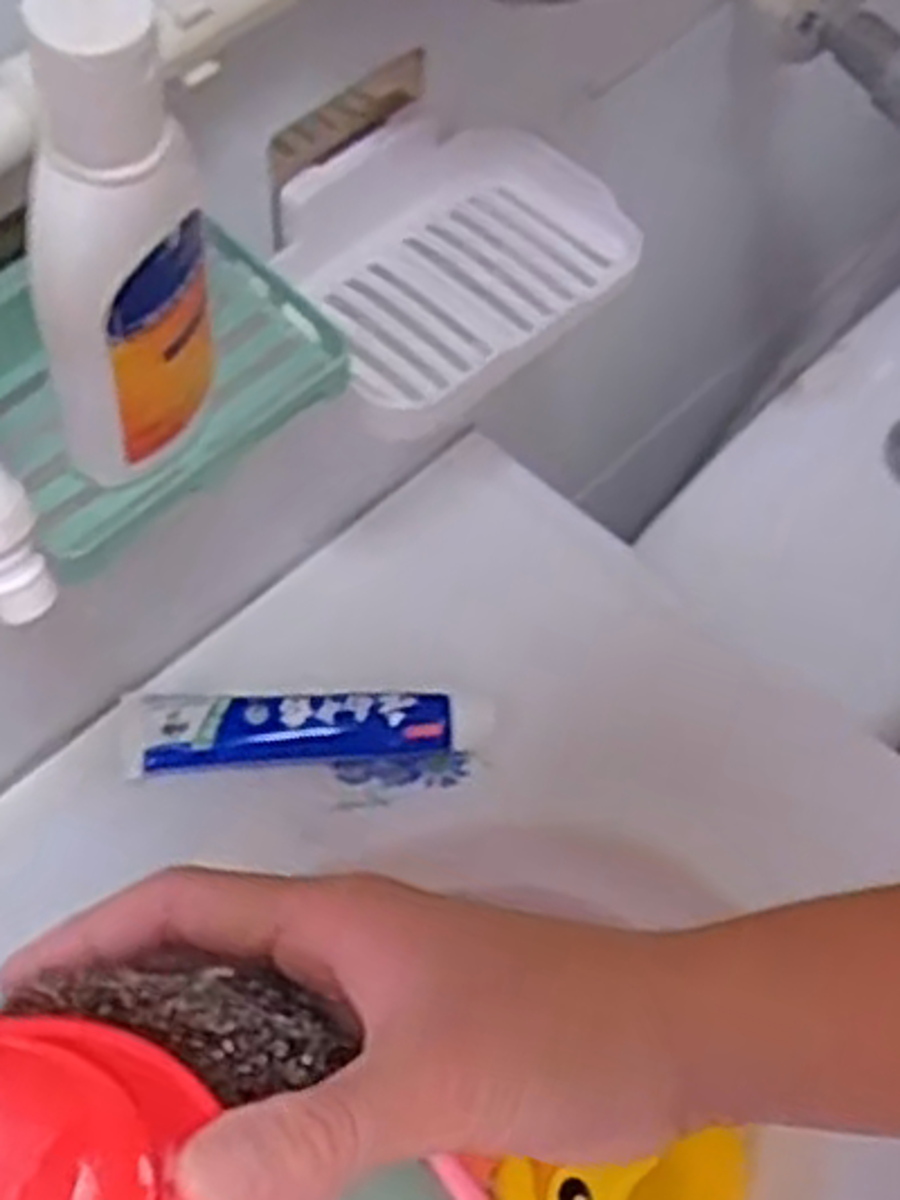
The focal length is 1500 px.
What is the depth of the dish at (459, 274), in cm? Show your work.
Endpoints: (354, 395), (612, 193)
Real span ≈ 12.2 cm
Span in the image = √((612 − 354)² + (395 − 193)²) = 328 px
Distance = focal length × real span / span in the image = 1500 × 12.2 / 328 = 55.8 cm
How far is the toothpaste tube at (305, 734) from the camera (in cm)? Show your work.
Endpoints: (125, 734), (484, 734)
Real span ≈ 16.4 cm
Span in the image = 484 − 125 = 359 px
Distance = focal length × real span / span in the image = 1500 × 16.4 / 359 = 68.5 cm
